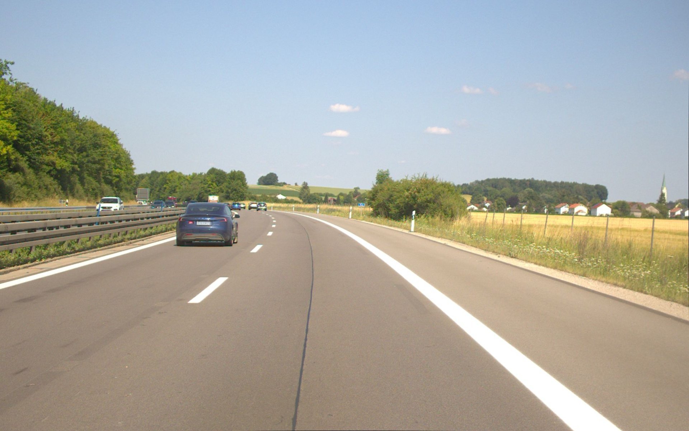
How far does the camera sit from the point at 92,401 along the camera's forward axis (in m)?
9.20

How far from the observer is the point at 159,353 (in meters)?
12.0

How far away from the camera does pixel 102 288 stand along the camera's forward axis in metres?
20.5

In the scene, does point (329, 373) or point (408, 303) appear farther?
point (408, 303)

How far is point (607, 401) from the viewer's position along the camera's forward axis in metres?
9.27

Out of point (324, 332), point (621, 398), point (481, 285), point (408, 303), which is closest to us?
point (621, 398)

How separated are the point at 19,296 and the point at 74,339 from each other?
598 cm

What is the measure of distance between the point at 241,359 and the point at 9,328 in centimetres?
404

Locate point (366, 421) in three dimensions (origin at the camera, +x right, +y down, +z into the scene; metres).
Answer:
(0.17, 1.42, 8.36)

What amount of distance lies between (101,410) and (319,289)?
11.6 m

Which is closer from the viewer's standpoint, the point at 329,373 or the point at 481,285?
the point at 329,373

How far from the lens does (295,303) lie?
17659 mm

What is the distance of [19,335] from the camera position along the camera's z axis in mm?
13623

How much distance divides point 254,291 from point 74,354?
26.4 feet

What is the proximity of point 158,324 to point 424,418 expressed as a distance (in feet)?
22.8

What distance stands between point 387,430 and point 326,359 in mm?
3450

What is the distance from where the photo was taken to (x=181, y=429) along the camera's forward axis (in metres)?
8.06

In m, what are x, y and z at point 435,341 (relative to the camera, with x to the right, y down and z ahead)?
(1.00, 1.38, 13.11)

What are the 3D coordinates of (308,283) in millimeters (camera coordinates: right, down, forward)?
(-607, 1280, 21983)

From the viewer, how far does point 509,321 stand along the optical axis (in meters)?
15.3

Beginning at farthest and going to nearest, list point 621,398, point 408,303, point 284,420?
point 408,303, point 621,398, point 284,420

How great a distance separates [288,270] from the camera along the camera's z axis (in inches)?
1016

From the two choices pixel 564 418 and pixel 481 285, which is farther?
pixel 481 285
